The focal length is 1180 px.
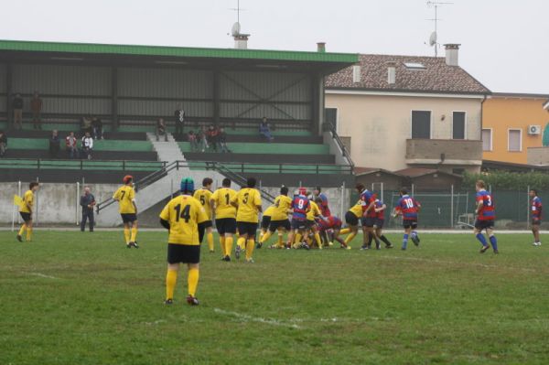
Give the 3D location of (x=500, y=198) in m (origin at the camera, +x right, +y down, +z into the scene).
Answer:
(11.35, 0.78, 59.50)

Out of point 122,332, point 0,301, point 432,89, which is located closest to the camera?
point 122,332

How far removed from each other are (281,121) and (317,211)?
111ft

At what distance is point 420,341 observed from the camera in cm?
1273

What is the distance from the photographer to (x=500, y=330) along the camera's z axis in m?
13.6

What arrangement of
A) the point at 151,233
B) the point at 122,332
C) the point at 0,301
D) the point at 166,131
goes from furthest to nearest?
the point at 166,131
the point at 151,233
the point at 0,301
the point at 122,332

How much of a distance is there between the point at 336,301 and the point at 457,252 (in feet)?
45.9

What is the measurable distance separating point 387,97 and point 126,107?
20.6 m

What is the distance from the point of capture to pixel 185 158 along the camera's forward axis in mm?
56562

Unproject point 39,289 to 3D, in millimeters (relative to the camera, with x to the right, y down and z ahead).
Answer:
(-3553, 1621, 17906)

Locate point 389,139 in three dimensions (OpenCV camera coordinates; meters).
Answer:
(7.37, -2.76, 75.94)

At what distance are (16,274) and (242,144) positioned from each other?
132ft

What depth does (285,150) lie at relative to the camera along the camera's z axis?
60719mm

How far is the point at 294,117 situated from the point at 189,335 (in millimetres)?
52282

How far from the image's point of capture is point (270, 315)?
15.0m

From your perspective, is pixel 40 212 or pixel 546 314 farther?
pixel 40 212

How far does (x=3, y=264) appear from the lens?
77.2 ft

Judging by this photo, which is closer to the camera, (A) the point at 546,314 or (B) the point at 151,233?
(A) the point at 546,314

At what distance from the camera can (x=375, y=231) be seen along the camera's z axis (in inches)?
1265

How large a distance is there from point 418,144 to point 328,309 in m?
60.1

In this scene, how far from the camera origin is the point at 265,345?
1238 centimetres

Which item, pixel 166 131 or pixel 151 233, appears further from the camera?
pixel 166 131

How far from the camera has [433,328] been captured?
13.8m
